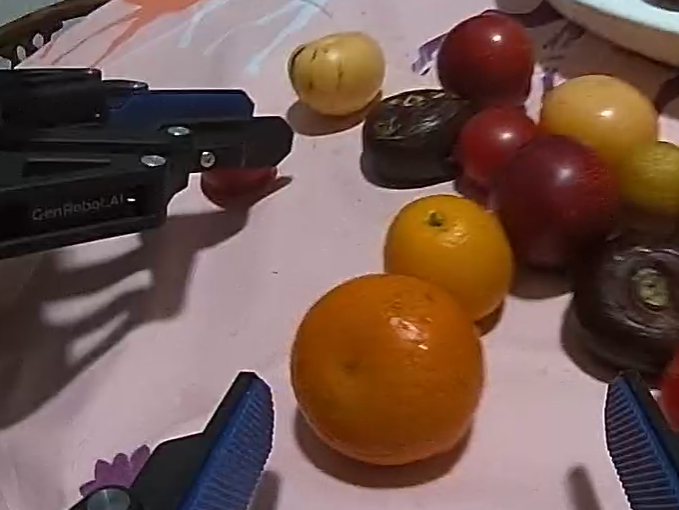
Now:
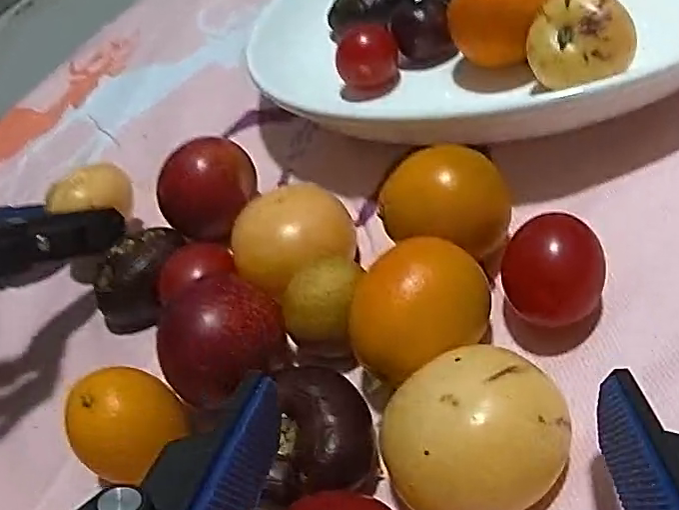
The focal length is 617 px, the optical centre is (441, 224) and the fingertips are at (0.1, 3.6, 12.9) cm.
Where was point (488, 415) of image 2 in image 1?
out of view
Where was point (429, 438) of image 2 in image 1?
out of view
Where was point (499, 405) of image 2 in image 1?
out of view
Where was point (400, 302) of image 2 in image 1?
out of view
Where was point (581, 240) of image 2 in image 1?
out of view
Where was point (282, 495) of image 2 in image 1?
[652, 340]
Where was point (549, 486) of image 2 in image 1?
out of view
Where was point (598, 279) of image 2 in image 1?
out of view
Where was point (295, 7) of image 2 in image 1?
out of view
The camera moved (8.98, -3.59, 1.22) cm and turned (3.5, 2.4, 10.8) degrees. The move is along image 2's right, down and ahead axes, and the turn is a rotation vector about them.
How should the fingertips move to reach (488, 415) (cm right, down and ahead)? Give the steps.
Same point in image 1: out of view, so can't triangulate
Depth ~ 12.0 cm
Right of the camera = (x - centre x) * depth / focal length = (488 - 441) * 12.0 / 617 = 0.9 cm
Down from the camera = (y - centre y) * depth / focal length = (415 - 224) * 12.0 / 617 = 3.7 cm
From the fingertips = (right, down, depth) - fingertips = (0.9, 3.7, 12.0) - (0.1, 3.6, 12.9) = (0.8, 0.1, -0.9) cm
Would closing now pinch that exact spot? yes
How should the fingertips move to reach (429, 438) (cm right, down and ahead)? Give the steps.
Same point in image 1: out of view, so can't triangulate
Depth ~ 12.1 cm
Right of the camera ~ -0.2 cm
Down from the camera ~ 4.4 cm
From the fingertips = (right, down, depth) - fingertips = (-0.2, 4.4, 12.1) - (0.1, 3.6, 12.9) = (-0.3, 0.8, -0.8) cm
Would closing now pinch that exact spot? yes
